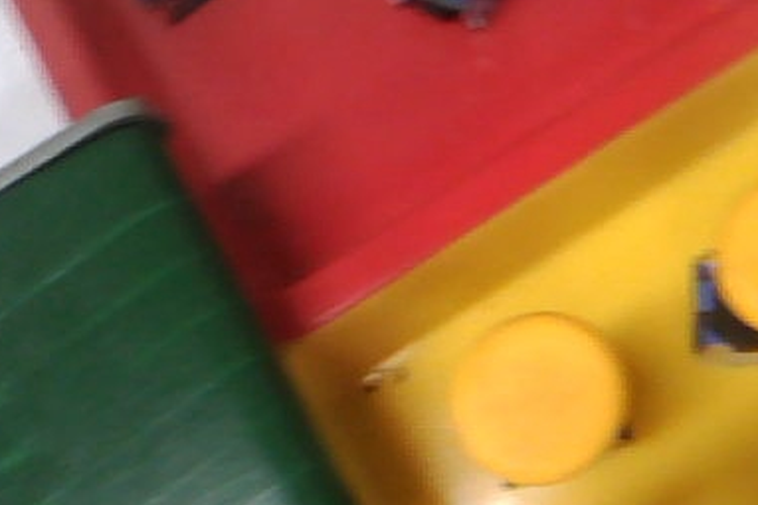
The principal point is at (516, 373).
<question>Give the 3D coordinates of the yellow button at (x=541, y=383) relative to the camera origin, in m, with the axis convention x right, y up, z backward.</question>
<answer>[0.005, -0.002, -0.204]</answer>
